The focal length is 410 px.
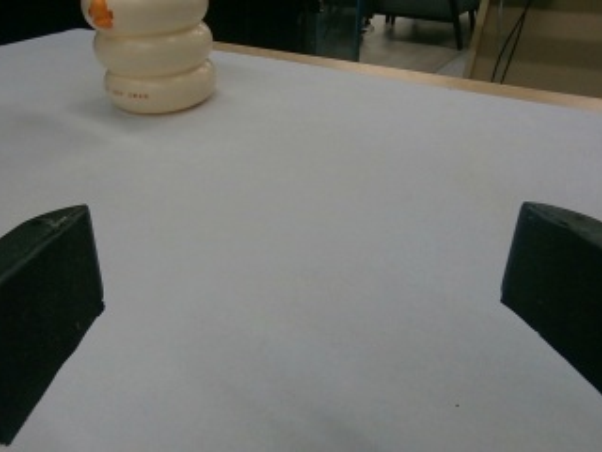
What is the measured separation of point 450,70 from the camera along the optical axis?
2688mm

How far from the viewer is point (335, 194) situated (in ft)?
0.826

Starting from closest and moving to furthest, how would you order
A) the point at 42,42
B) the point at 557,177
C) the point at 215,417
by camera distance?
the point at 215,417 → the point at 557,177 → the point at 42,42

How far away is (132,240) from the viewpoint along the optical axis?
21.6 centimetres

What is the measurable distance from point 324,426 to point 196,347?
5.9 cm

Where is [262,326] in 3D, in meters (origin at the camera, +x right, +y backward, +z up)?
(-0.017, -0.171, -0.042)

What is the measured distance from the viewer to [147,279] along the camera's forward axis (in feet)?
0.633

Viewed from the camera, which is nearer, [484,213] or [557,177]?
[484,213]

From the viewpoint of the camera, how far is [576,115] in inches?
13.42

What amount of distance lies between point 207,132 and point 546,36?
134.8 centimetres

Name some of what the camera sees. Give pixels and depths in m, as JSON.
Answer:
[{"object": "cup", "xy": [153, 57], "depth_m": 0.321}]

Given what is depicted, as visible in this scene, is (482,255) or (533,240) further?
(482,255)

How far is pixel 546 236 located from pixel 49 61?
608mm

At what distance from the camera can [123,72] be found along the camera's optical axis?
1.076ft

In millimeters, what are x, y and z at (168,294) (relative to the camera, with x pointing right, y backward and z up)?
(-62, -185, -32)

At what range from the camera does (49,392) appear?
145 millimetres

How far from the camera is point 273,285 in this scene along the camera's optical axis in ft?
0.626

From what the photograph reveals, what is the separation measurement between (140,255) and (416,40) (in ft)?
11.883
